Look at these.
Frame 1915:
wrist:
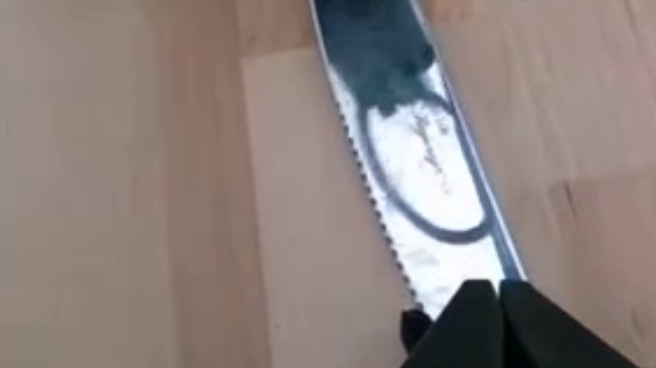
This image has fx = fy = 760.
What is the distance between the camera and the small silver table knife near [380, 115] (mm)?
132
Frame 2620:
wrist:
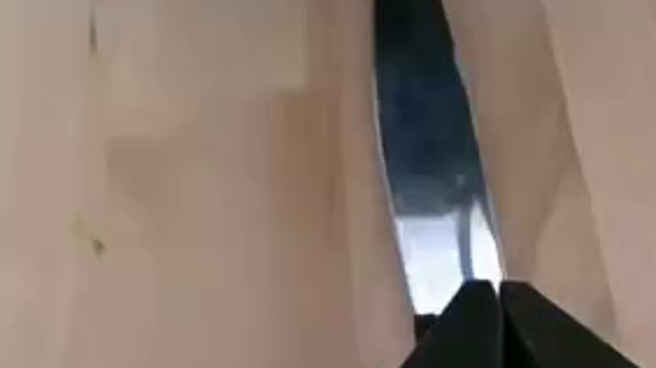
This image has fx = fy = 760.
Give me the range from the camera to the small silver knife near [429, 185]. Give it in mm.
141
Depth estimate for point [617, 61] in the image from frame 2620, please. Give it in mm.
150
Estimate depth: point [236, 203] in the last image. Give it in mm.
144
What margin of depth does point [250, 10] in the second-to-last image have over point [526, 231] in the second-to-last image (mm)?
27
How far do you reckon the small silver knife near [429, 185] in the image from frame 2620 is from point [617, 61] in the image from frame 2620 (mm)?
49
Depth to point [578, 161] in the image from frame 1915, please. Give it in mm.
126
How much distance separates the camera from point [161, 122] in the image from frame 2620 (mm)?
154
